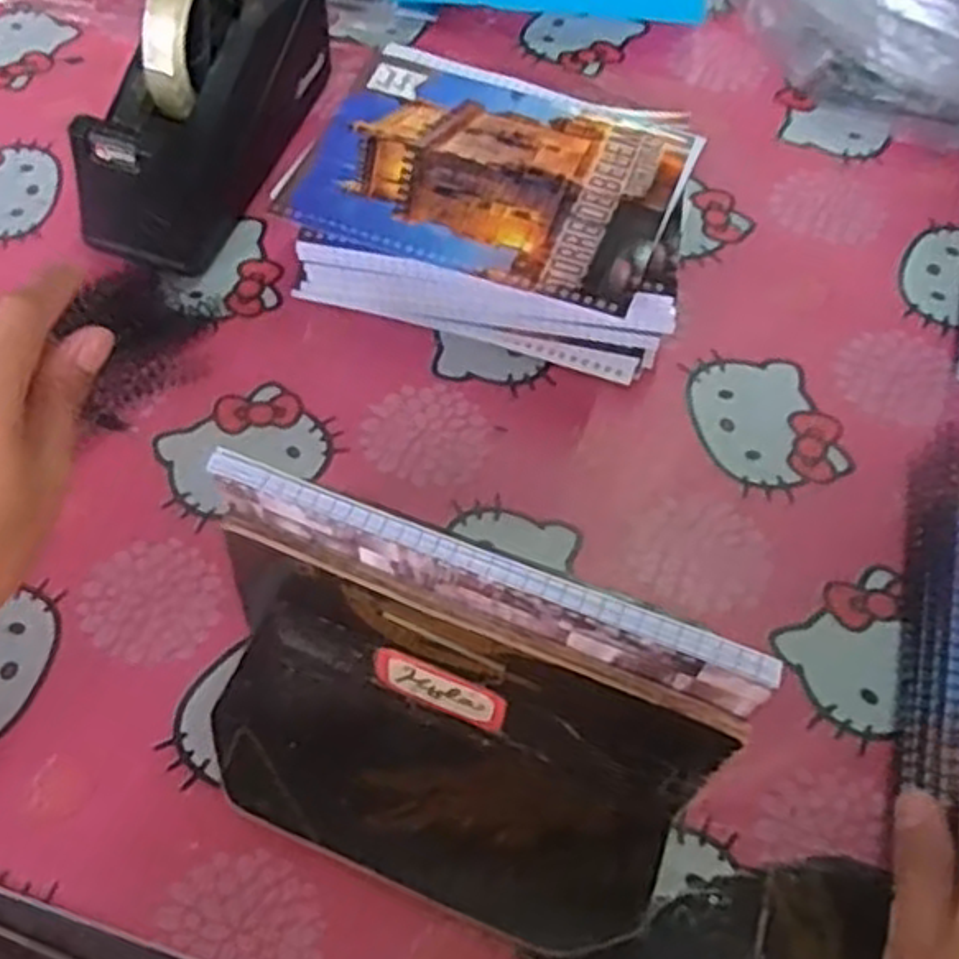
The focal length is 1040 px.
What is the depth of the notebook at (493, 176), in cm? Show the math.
Endpoints: (283, 184), (676, 283)
Actual span: about 22.0 cm
Span in pixels = sqrt((676 - 283)^2 + (283 - 184)^2) = 405 px
Distance = focal length * actual span / span in pixels = 1040 * 22.0 / 405 = 56.5 cm
